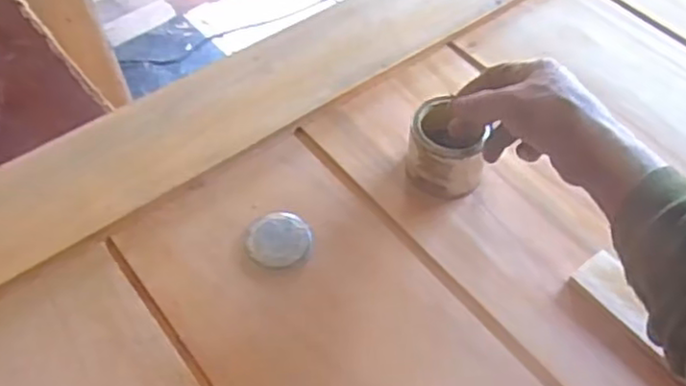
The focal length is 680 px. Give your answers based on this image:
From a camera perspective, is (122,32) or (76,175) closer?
(76,175)

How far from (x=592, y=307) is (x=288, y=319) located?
0.815ft

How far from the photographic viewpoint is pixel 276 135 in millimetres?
672

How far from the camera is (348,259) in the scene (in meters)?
0.591

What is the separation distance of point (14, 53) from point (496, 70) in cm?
56.0

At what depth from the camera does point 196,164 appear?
0.642 meters

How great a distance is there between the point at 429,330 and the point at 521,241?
0.416 ft

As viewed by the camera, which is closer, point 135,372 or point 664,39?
point 135,372

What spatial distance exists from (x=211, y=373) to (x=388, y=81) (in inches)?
14.16

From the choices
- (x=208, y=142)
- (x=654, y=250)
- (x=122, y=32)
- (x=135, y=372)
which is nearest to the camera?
(x=654, y=250)

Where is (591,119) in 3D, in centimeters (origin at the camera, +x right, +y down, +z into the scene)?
(17.2, -5.1, 47.2)

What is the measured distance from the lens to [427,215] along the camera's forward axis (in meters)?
0.616

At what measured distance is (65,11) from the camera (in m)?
1.582

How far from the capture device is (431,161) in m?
0.596

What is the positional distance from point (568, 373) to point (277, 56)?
0.431 metres

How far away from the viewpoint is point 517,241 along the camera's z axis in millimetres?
603

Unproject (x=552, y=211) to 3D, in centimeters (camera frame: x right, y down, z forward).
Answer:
(19.2, 1.7, 62.2)

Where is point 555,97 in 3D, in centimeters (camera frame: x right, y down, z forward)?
(15.5, -7.0, 49.5)

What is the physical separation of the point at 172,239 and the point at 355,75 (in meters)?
0.258

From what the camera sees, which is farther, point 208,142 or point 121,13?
point 121,13

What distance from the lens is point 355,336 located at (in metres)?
0.544

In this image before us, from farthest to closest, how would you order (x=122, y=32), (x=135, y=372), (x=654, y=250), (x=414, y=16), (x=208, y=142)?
(x=122, y=32), (x=414, y=16), (x=208, y=142), (x=135, y=372), (x=654, y=250)

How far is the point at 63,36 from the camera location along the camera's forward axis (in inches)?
63.33
